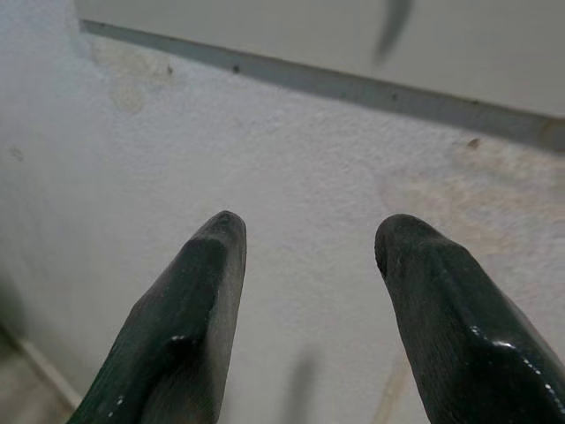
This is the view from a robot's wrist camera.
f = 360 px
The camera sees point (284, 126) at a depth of 6.6 in.
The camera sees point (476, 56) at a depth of 4.4 in.
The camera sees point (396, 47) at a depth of 4.9 in.
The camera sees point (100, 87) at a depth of 9.8 in.
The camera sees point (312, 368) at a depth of 8.9 in.
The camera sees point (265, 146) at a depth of 7.1 in.
